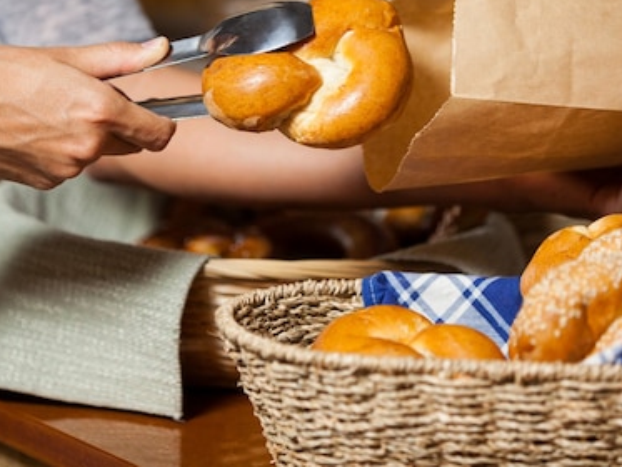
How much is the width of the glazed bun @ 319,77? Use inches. It measures about 3.3in.
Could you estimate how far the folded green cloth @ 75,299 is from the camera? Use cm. About 135.7cm.
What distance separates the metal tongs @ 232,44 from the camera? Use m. Approximately 1.179m.
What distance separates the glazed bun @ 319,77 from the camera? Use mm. 1180mm, roughly.
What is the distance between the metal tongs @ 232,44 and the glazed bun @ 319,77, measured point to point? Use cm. Estimated: 5.3cm.
